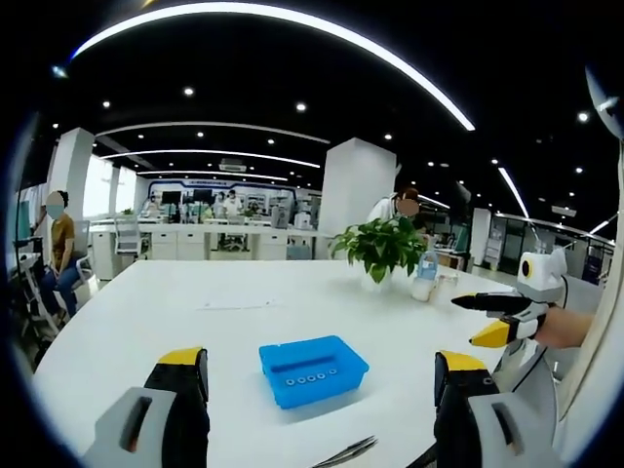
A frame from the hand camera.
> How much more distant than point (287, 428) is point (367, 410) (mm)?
Roughly 45 mm.
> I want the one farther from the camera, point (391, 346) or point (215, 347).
Point (391, 346).
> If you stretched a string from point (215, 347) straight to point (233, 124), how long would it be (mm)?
Roughly 3793 mm.
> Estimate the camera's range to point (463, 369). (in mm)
Roughly 71 mm.
